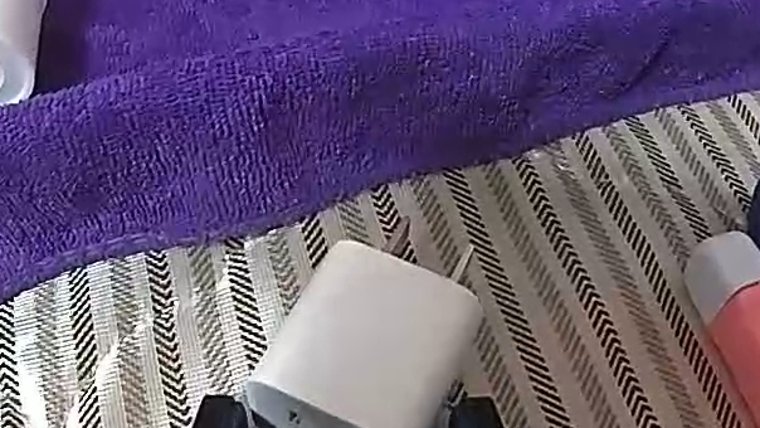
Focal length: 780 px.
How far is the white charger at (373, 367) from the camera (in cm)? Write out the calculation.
Physical span ~ 2.5 cm
Edges: (284, 322), (443, 402)
Span in the image = sqrt((443 - 284)**2 + (402 - 322)**2) = 178 px
Depth = focal length * physical span / span in the image = 780 * 2.5 / 178 = 11.0 cm
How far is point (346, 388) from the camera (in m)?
0.105
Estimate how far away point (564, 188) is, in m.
0.157
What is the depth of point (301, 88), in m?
0.127
